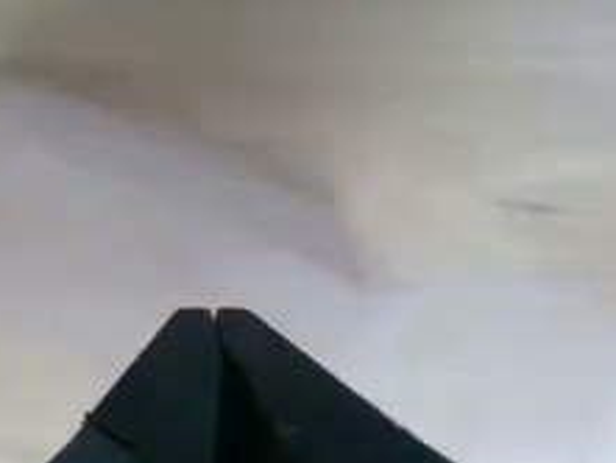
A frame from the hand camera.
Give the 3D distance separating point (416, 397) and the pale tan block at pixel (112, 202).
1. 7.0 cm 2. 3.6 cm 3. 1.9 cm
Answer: 1
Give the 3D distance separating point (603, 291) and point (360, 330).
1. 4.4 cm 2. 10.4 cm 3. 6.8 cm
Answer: 1
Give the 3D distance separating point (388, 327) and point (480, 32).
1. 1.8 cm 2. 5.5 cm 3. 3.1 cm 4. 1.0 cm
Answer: 2
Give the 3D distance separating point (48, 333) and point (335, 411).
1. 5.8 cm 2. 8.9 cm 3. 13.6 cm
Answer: 2
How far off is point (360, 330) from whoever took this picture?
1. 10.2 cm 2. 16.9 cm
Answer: 2
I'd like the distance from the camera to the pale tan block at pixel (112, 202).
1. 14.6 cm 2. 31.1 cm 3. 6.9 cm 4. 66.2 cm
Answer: 1
